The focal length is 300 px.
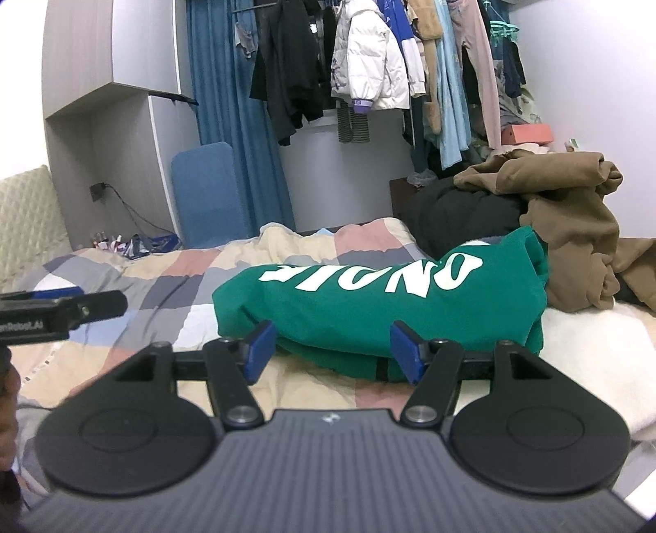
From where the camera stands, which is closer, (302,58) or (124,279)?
(124,279)

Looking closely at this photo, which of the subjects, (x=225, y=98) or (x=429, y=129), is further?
(x=225, y=98)

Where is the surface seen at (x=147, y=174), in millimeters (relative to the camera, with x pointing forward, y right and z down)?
(1377, -977, -402)

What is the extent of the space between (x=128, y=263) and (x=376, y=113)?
2109 millimetres

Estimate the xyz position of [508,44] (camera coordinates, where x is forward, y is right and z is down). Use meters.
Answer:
(1.265, 1.064, -1.228)

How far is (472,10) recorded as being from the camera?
3.800 feet

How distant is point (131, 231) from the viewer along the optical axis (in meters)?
1.46

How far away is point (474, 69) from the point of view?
1394 millimetres

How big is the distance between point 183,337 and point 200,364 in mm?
477

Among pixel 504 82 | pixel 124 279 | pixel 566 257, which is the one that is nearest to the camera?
pixel 566 257

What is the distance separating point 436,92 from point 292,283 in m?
1.45

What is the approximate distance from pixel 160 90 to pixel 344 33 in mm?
1094

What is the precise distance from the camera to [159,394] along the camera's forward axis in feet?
0.18

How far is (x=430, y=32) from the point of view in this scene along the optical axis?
1.21 metres

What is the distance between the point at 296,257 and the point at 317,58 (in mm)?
1014

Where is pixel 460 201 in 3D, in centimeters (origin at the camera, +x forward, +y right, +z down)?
(61.7, 28.5, -10.6)

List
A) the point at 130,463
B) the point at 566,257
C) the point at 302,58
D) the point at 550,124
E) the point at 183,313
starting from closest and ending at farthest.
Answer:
the point at 130,463 < the point at 566,257 < the point at 183,313 < the point at 302,58 < the point at 550,124

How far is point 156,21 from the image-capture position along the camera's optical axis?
114.8 centimetres

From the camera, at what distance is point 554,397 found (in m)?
0.05

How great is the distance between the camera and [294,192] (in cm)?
248.9

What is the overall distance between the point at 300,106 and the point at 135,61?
0.89 meters

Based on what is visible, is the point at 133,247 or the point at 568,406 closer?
the point at 568,406

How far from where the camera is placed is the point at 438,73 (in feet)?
4.34
